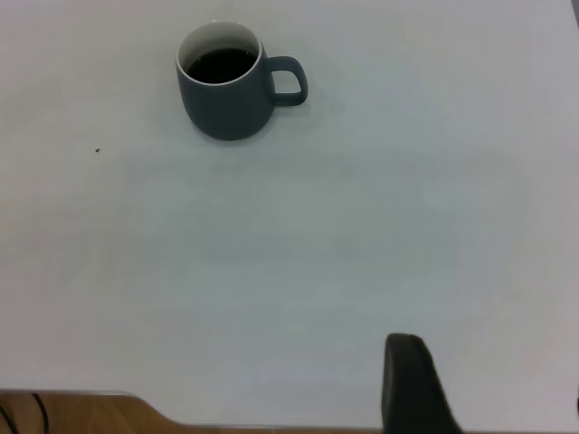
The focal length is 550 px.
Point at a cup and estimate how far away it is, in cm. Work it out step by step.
Position in the image: (226, 99)
Edges: (203, 26), (266, 123)
Apparent span = sqrt((266 - 203)^2 + (123 - 26)^2) = 116 px
True span: about 11.6 cm
Distance = focal length * true span / apparent span = 550 * 11.6 / 116 = 55.0 cm
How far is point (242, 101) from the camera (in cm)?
53.7
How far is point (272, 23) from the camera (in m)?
0.66
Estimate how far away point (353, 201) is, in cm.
54.9
